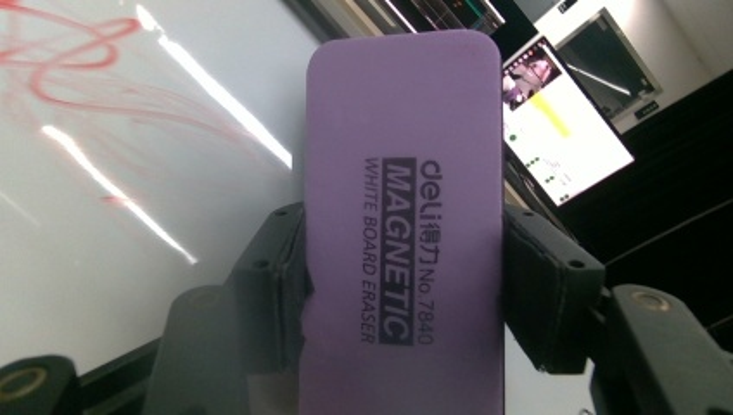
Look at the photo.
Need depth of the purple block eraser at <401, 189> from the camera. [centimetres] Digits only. 8
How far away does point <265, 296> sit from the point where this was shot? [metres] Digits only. 0.07
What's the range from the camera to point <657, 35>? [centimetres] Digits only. 317
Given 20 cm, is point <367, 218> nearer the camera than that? yes
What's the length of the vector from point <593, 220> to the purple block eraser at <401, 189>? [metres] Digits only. 1.82
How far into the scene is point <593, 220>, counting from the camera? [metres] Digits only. 1.62
